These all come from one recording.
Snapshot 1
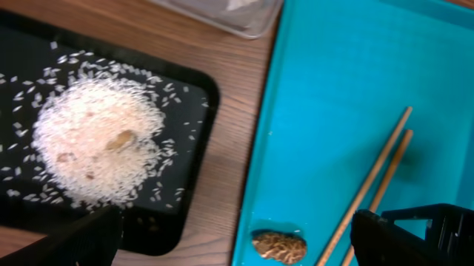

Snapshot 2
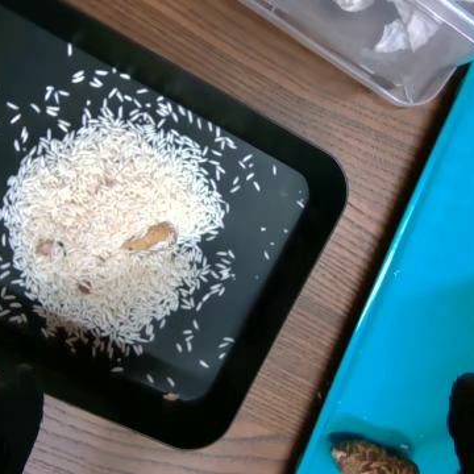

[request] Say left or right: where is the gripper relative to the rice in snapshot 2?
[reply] Right.
